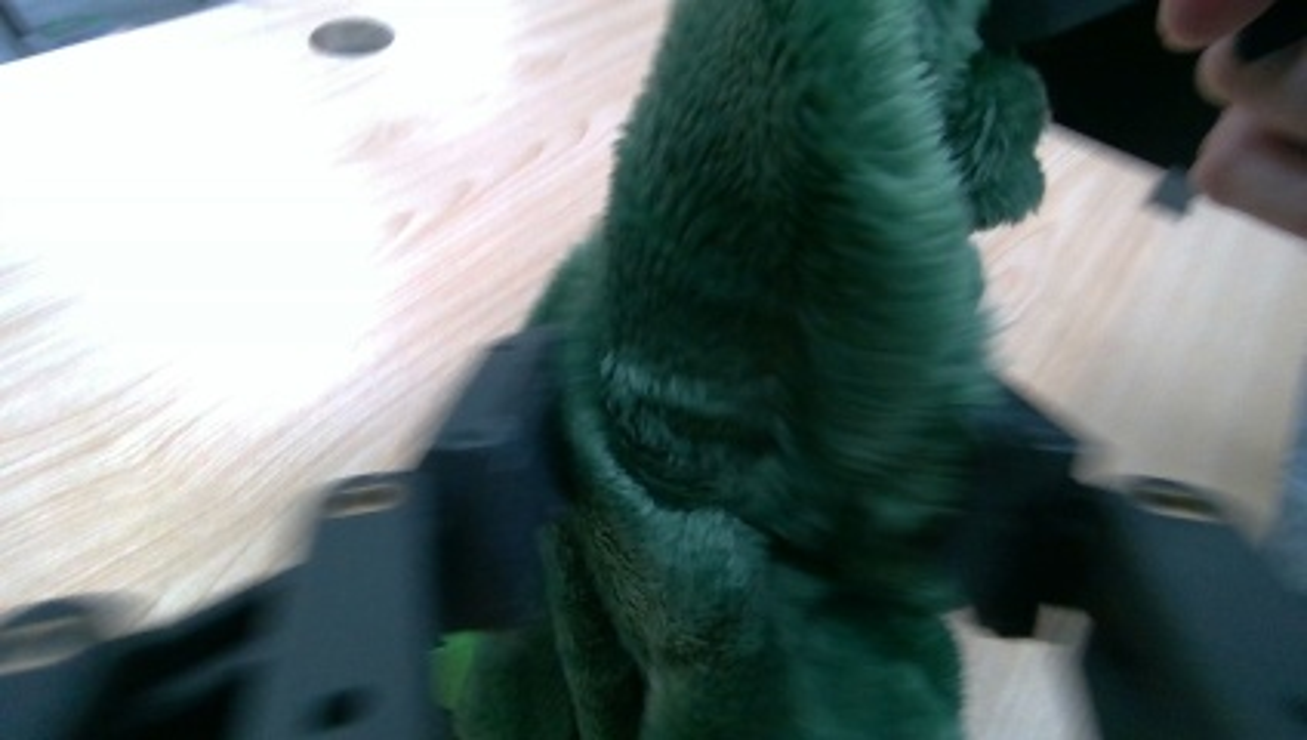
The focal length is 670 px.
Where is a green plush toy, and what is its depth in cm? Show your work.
Location: (759, 300)
Endpoints: (566, 347), (974, 407)
Span in the image = sqrt((974 - 566)^2 + (407 - 347)^2) = 412 px
Actual span: about 5.4 cm
Distance from the camera = focal length * actual span / span in the image = 670 * 5.4 / 412 = 8.8 cm
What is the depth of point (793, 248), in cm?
7.9
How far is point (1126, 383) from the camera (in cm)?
28.1
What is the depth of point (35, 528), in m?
0.200
